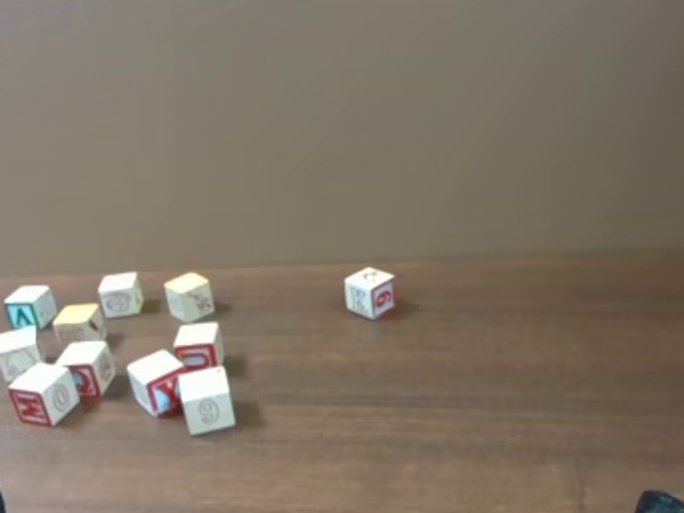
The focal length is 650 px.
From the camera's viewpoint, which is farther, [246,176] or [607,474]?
[246,176]

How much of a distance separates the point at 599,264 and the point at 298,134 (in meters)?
0.297

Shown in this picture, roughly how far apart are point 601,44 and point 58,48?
0.474 m

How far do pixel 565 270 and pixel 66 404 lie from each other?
42.6 cm

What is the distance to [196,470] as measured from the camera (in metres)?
0.380

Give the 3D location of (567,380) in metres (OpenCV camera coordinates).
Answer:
(0.150, 0.083, 0.435)

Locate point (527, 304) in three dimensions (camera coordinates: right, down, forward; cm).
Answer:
(15.1, 4.0, 53.5)

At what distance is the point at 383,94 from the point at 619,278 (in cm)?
25.8

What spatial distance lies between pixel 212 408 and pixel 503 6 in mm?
392

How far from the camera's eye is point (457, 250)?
0.632 m

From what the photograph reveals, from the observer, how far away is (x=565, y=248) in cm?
62.0

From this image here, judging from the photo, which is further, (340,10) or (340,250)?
(340,250)

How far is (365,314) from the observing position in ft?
1.753

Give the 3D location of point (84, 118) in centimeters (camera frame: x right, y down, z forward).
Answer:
(-24.6, -13.1, 61.3)

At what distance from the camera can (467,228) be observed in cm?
62.3

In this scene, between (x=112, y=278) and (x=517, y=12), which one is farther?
(x=112, y=278)

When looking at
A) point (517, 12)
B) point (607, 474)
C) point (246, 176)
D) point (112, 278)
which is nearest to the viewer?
point (607, 474)

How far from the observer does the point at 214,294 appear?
60.2 centimetres

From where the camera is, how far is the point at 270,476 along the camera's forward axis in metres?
0.372

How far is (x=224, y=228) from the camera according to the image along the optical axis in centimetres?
64.7

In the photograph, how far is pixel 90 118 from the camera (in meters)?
0.613

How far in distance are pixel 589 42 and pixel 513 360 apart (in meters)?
0.275

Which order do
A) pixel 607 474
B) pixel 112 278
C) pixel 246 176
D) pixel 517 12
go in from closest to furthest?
pixel 607 474
pixel 517 12
pixel 112 278
pixel 246 176
